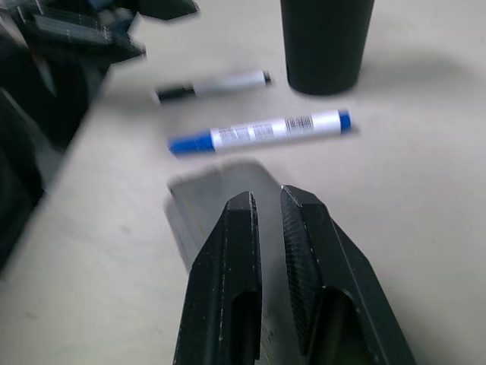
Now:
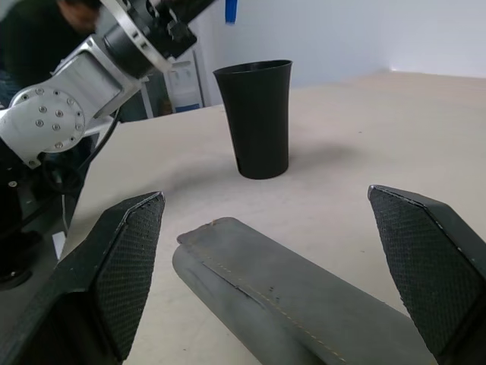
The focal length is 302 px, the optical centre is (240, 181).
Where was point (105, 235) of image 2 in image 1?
on the gripper
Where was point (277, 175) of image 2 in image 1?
[339, 92]
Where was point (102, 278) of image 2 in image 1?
on the gripper
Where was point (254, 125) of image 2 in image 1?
[316, 18]
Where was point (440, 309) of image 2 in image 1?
on the gripper
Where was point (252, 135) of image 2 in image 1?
[311, 33]
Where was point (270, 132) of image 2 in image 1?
[339, 31]
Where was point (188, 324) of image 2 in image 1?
[172, 295]
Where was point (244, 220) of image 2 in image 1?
[277, 158]
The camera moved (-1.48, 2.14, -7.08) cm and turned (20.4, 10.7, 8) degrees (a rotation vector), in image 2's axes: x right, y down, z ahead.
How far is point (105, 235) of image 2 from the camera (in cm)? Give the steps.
In image 1: it moves with the camera, so can't triangulate
Depth by eye ~ 6.7 cm
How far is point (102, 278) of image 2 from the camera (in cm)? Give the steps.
In image 1: it moves with the camera, so can't triangulate
Depth by eye ~ 5.9 cm
